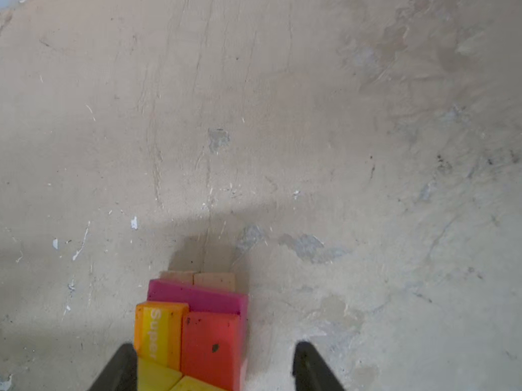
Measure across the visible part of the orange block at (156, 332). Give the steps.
True span: about 2.7 cm
Edges: (134, 329), (181, 336)
Span in pixels = sqrt((181 - 134)^2 + (336 - 329)^2) = 48 px
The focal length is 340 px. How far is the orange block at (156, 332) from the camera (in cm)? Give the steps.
Distance from the camera = focal length * true span / span in pixels = 340 * 2.7 / 48 = 19.1 cm
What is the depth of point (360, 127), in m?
0.220
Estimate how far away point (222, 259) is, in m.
0.229
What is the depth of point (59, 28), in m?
0.318
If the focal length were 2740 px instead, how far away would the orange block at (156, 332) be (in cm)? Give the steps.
Distance from the camera = focal length * true span / span in pixels = 2740 * 2.7 / 48 = 154.1 cm
